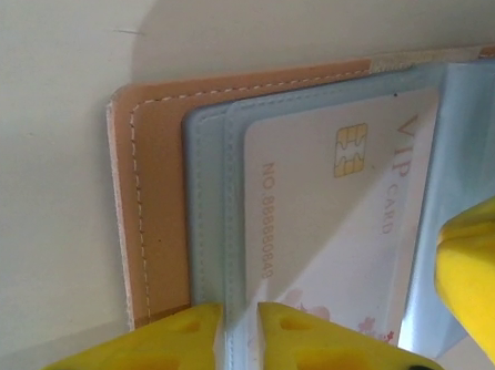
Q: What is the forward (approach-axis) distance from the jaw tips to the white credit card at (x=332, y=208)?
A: 16 mm forward.
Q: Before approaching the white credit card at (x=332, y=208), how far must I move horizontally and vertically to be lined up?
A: 21 mm right and 19 mm up to line up with the white credit card at (x=332, y=208).
